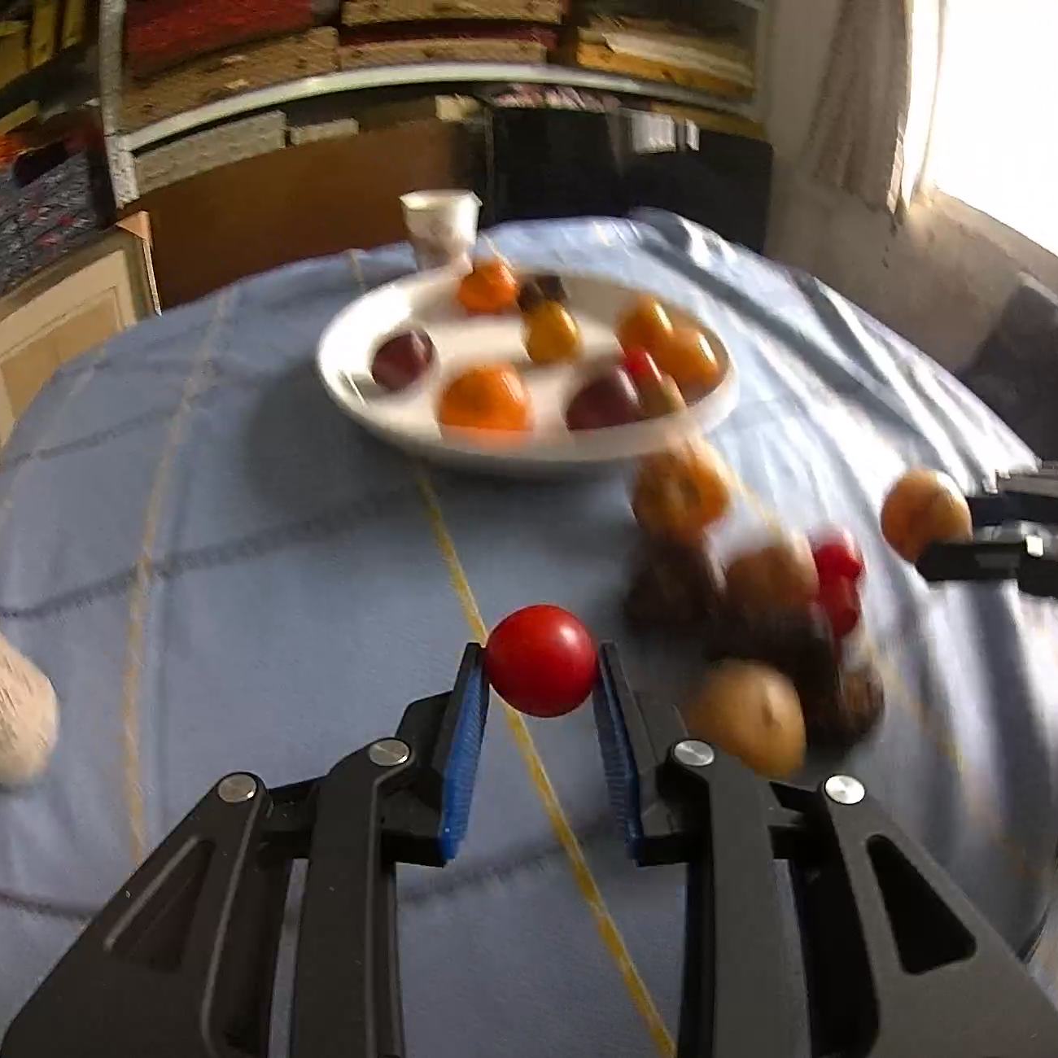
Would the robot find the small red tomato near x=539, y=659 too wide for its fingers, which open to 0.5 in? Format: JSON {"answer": true}
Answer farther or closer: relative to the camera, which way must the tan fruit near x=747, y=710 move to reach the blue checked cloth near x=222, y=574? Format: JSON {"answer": "farther"}
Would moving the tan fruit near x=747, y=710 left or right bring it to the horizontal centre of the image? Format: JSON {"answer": "left"}
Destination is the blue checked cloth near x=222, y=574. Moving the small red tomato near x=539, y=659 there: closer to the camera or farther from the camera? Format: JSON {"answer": "farther"}
